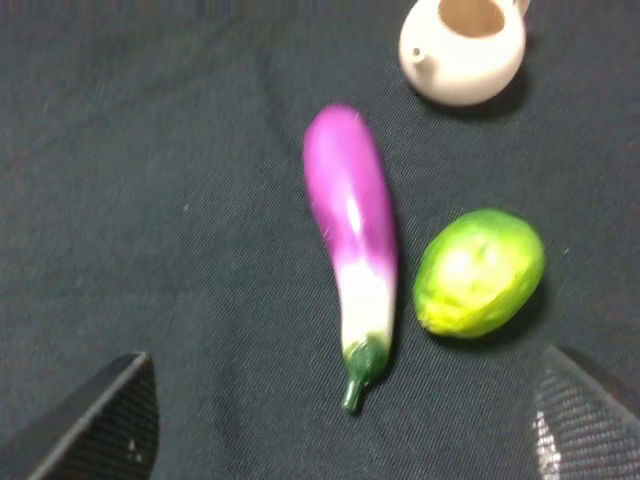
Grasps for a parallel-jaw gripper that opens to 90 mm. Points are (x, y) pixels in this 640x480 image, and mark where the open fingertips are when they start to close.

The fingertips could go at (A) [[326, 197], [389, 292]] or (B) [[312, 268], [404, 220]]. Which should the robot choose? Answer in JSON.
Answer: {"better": "B", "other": "too_narrow"}

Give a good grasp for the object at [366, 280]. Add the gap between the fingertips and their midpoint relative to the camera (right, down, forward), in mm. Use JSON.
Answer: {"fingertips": [[306, 252], [407, 240]], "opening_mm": 66, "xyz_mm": [24, 6, 386]}

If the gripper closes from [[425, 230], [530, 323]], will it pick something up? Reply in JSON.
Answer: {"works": true}

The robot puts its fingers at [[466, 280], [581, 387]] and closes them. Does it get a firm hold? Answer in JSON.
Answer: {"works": false, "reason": "finger_hits_object"}

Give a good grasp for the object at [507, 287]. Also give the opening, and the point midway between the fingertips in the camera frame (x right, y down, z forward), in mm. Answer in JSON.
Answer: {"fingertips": [[419, 232], [532, 325]], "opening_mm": 84, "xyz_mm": [91, 24, 361]}

